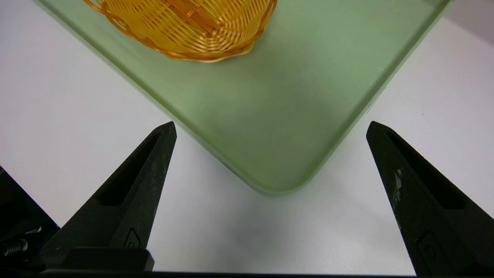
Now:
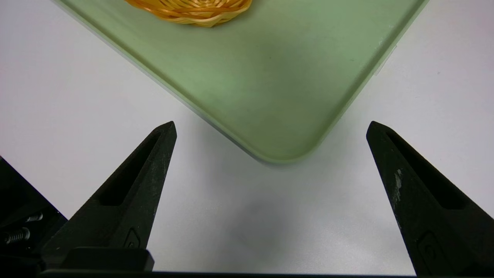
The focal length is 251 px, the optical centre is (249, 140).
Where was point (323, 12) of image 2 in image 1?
[319, 53]
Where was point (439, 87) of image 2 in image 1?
[423, 128]
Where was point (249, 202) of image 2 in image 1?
[244, 229]
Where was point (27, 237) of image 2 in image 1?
[24, 248]
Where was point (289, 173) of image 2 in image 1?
[282, 203]
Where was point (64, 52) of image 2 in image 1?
[74, 77]
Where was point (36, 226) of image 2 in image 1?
[34, 238]
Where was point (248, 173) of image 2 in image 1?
[244, 201]
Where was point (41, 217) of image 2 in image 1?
[39, 229]
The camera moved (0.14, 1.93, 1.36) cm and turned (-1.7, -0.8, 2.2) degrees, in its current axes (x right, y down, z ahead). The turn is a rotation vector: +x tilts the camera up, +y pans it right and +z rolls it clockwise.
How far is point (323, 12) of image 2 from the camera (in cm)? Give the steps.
Match in image 1: (319, 53)
Lens distortion: small
With the camera's turn undone = (319, 53) rotated by (1.7, 0.8, -2.2) degrees = (320, 41)
Shift in y = 41 - 12 = 29 px
Pixels from centre = 41 - 140 = -99 px
Depth = (focal length * move down - pixels from centre * move ahead) / shift = (251 * 1.93 - (-99) * 1.36) / 29 = (484.43 - (-134.64)) / 29 = 619.07 / 29 = 21.3 cm
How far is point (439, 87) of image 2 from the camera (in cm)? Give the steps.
Match in image 1: (423, 128)
Lens distortion: small
With the camera's turn undone = (423, 128) rotated by (1.7, 0.8, -2.2) degrees = (428, 114)
Shift in y = 114 - 87 = 27 px
Pixels from centre = 114 - 140 = -26 px
Depth = (focal length * move down - pixels from centre * move ahead) / shift = (251 * 1.93 - (-26) * 1.36) / 27 = (484.43 - (-35.36)) / 27 = 519.79 / 27 = 19.3 cm
